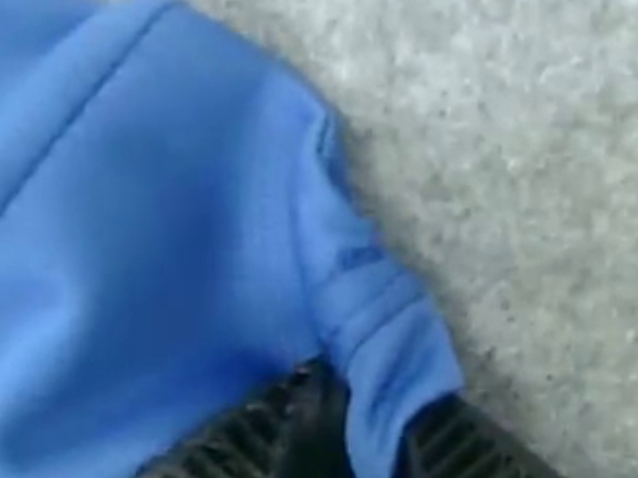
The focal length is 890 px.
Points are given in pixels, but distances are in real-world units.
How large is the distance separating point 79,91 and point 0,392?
0.135 feet

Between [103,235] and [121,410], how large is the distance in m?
0.03

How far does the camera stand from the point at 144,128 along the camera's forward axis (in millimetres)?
124

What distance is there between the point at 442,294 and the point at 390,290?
0.036 feet

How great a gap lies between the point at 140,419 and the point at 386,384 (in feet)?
0.12

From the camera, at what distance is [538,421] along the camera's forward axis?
130 millimetres

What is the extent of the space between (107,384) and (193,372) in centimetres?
1.2

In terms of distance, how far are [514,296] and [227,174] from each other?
0.04 metres

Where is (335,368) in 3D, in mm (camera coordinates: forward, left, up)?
(125, -2, -18)

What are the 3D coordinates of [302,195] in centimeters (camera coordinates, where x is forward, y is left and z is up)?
(12.3, 0.2, 0.6)

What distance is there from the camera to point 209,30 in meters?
0.12

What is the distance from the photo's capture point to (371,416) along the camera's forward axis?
0.392 feet

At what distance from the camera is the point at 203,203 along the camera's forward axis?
0.13 metres

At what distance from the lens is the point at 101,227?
0.12 meters

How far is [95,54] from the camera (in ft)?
0.40

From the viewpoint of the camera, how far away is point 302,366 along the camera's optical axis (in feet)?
0.42

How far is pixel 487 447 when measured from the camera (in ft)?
0.36

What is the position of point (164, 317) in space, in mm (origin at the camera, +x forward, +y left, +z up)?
(128, 21, -11)
